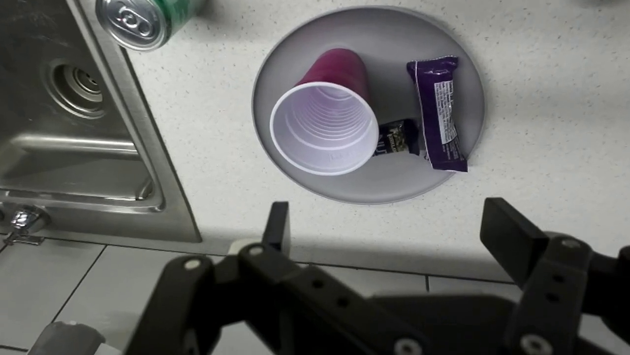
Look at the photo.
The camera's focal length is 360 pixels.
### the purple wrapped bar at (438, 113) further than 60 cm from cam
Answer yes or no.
No.

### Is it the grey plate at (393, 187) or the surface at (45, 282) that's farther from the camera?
The surface at (45, 282).

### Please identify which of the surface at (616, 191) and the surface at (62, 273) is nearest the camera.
The surface at (616, 191).

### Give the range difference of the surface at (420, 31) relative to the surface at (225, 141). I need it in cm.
Roughly -13.6 cm.

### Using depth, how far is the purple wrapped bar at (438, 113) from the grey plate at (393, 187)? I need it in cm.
Roughly 14.1 cm.

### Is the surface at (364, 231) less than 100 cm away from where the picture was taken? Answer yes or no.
Yes.

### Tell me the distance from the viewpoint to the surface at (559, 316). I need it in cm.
Roughly 7.6 cm.

